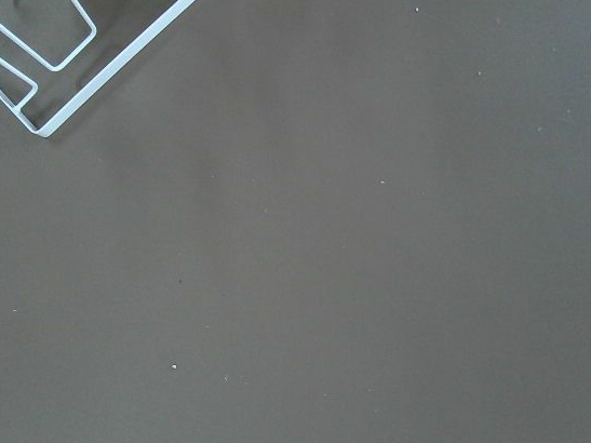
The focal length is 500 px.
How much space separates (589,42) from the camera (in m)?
0.371

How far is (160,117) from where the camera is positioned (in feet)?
1.214

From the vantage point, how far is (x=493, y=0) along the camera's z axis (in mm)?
373

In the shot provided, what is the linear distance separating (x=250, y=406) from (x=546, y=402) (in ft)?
0.688

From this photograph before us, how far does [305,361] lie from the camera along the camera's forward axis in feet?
1.184

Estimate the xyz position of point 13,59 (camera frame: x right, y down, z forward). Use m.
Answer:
(-0.213, -0.122, 0.374)

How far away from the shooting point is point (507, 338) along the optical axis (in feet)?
1.184

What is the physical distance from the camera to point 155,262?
14.37 inches

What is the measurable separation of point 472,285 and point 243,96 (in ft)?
0.708

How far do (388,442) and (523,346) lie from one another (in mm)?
118

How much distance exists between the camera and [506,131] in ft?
1.208

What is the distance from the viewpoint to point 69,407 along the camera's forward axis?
0.360 metres

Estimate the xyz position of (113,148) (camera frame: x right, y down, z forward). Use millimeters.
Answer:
(-134, -54, 369)

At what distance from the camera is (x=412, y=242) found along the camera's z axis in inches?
14.36

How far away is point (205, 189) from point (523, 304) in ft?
0.798

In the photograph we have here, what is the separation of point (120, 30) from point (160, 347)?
0.236 meters

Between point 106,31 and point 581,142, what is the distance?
0.360 meters

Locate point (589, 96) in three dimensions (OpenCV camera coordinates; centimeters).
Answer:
(21.5, -9.2, 36.9)
